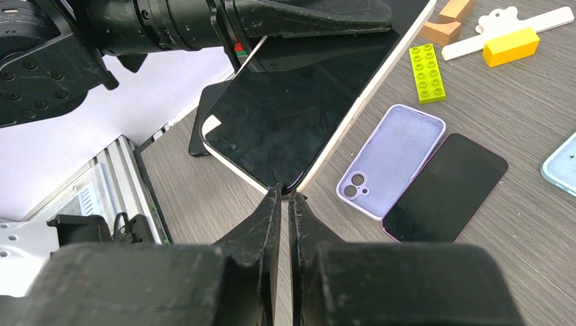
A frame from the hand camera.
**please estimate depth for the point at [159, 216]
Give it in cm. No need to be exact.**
49

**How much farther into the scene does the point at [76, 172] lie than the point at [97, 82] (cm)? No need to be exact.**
41

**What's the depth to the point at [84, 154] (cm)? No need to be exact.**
59

